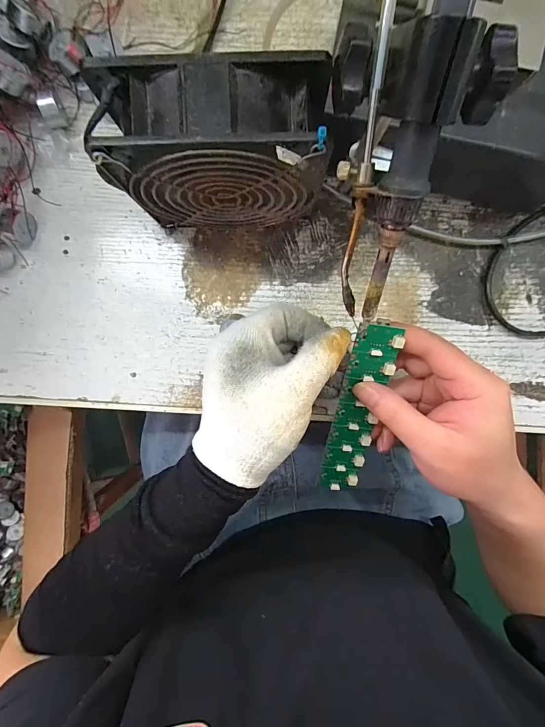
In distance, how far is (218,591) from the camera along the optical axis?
1.053 ft

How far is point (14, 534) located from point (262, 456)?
1.777 feet

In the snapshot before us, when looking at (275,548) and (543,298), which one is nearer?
(543,298)

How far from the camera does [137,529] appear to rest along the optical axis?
0.231 metres

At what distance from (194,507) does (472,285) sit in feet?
0.901

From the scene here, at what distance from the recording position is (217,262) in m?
0.283

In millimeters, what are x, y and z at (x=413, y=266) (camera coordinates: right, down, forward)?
(117, -81, 284)

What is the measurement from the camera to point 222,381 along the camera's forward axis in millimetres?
200

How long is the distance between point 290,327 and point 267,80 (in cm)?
12.8

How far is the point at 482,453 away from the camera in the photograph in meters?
0.204

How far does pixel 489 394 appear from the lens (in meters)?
0.205

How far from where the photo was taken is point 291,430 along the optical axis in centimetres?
19.9

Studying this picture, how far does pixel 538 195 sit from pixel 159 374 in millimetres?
341

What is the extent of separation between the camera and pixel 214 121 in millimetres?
161

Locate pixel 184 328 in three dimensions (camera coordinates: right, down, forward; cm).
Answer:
(-7.4, -3.0, 28.7)

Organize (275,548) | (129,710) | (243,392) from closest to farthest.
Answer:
1. (243,392)
2. (129,710)
3. (275,548)

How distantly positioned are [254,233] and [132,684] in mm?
342

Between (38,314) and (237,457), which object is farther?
(38,314)

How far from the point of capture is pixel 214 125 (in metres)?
0.161

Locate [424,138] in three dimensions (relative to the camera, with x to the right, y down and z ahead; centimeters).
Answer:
(6.4, -9.5, 14.5)

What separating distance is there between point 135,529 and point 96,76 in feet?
0.847

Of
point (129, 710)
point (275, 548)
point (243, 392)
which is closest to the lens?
point (243, 392)
